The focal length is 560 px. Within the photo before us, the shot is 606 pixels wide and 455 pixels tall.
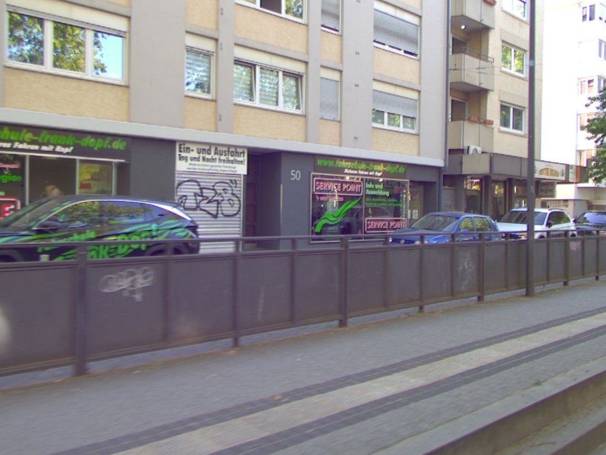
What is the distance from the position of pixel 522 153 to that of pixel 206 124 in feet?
59.3

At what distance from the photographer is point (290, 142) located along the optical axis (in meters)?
17.2

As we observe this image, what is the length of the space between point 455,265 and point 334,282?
7.42ft

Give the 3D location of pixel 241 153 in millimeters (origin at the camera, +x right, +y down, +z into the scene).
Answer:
(-1793, -2071, 16176)

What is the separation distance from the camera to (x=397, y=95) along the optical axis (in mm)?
21073

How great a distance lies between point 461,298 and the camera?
7.87m

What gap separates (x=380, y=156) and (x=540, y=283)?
11290mm

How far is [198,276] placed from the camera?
4720 mm

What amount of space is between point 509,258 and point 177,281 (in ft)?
18.3

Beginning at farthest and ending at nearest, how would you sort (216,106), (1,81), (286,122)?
1. (286,122)
2. (216,106)
3. (1,81)

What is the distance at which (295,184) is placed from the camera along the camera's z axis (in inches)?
698

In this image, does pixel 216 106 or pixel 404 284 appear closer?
pixel 404 284

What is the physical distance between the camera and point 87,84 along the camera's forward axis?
42.2 feet

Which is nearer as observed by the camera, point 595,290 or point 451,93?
point 595,290

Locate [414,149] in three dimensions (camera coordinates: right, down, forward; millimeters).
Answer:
(4278, -2882, 21797)

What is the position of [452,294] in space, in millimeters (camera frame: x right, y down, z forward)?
(1922, 837, 7384)

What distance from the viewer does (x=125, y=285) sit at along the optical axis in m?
4.24

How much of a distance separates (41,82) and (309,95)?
8324mm

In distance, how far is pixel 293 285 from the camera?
5.47 metres

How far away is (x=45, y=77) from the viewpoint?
40.1 feet

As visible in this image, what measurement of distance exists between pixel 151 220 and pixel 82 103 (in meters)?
5.21

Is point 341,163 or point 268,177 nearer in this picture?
point 268,177

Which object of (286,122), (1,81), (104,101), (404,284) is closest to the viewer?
(404,284)
